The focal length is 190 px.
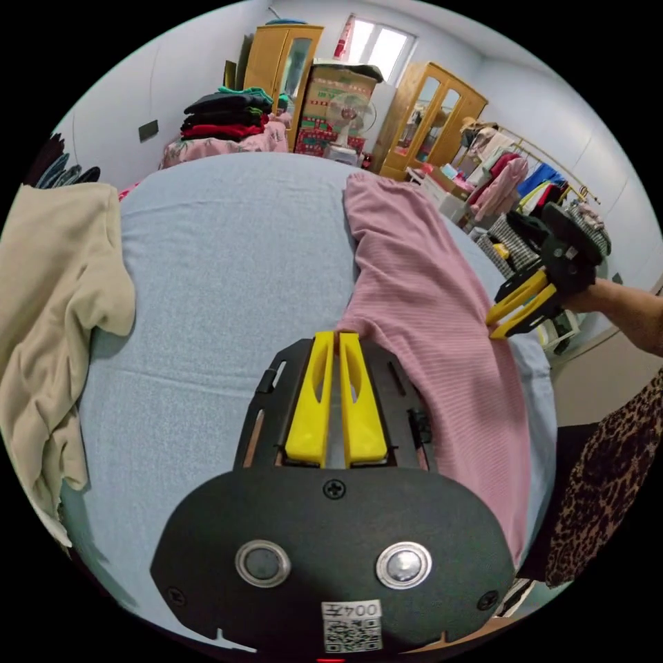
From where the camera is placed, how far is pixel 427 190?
1660 millimetres

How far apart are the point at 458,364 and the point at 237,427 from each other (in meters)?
0.241

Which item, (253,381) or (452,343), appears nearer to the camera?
(253,381)

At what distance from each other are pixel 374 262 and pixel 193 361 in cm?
22.8

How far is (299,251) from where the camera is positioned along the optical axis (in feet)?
0.767

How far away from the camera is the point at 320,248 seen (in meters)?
0.245

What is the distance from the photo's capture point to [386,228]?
0.255m

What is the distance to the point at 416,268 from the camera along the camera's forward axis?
0.788ft

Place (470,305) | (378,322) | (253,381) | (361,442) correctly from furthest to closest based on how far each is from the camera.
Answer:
(470,305) → (378,322) → (253,381) → (361,442)

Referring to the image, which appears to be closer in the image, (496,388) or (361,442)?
(361,442)

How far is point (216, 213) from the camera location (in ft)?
0.769

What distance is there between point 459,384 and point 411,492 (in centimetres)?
20.0

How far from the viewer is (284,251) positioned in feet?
0.753

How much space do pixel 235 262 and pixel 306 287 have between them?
0.304 feet

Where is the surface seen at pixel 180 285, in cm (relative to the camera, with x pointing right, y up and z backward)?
(-17.3, 5.9, -17.7)

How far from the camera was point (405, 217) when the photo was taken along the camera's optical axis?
27.6cm

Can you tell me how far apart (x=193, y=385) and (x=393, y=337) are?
19.8 centimetres

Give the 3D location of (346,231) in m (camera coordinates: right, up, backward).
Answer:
(0.021, 0.164, -0.274)

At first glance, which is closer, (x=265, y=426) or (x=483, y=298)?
(x=265, y=426)

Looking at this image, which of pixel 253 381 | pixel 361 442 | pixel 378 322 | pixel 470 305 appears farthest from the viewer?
pixel 470 305

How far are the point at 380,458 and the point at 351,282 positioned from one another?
0.204 meters

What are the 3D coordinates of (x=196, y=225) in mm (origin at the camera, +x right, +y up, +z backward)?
(-201, 165, -217)

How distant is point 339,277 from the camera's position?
231 millimetres
